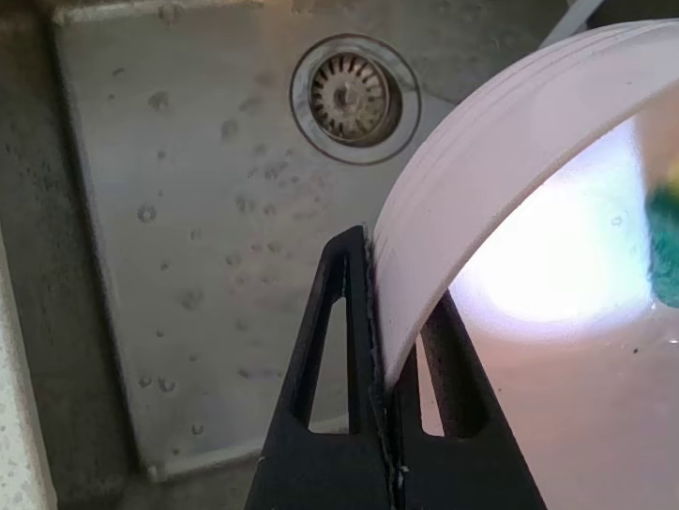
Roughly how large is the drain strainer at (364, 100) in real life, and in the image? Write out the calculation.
Physical size ≈ 11.5 cm
Edge pixels: (291, 100), (419, 100)
Apparent size = 419 − 291 = 128 px
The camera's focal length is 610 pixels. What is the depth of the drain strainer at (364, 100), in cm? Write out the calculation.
Depth = focal length × physical size ÷ apparent size = 610 × 11.5 ÷ 128 = 54.8 cm
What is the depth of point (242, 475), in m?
0.459
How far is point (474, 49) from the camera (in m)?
0.557
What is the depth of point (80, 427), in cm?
32.9
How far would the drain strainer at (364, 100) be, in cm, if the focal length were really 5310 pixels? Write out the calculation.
Depth = focal length × physical size ÷ apparent size = 5310 × 11.5 ÷ 128 = 477.1 cm
